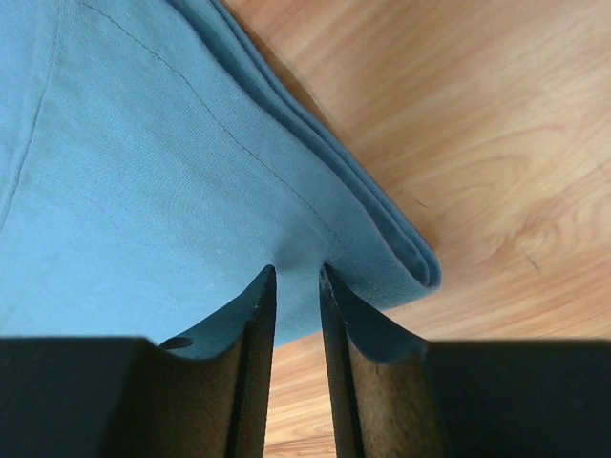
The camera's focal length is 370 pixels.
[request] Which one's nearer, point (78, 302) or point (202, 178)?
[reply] Of point (78, 302) and point (202, 178), the shallower in depth is point (202, 178).
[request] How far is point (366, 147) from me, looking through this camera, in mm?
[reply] Point (366, 147) sits 115 mm from the camera.
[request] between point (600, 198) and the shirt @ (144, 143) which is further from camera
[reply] Between point (600, 198) and the shirt @ (144, 143), the greater distance from the camera belongs to the shirt @ (144, 143).
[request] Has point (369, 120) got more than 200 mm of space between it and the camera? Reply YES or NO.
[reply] NO
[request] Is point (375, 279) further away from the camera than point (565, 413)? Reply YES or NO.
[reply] YES
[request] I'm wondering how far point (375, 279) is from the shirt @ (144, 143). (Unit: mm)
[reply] The 3D distance between the shirt @ (144, 143) and point (375, 279) comes to 100 mm.
